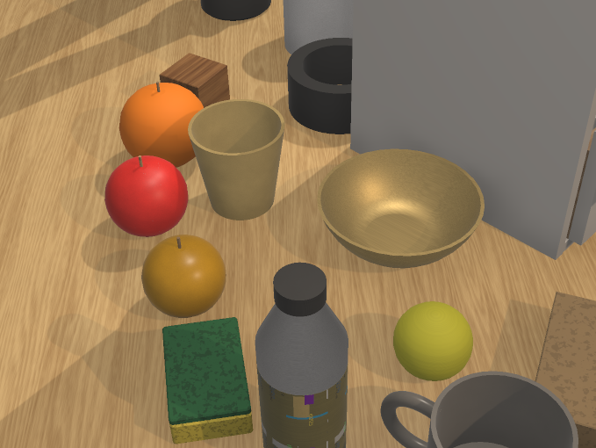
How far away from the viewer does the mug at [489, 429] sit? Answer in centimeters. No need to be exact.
Approximately 59 centimeters.

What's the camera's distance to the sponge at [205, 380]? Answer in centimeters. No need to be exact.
About 61 centimeters.

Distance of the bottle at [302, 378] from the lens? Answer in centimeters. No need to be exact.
It's roughly 51 centimeters from the lens.

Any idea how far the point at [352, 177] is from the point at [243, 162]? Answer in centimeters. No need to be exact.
Approximately 11 centimeters.

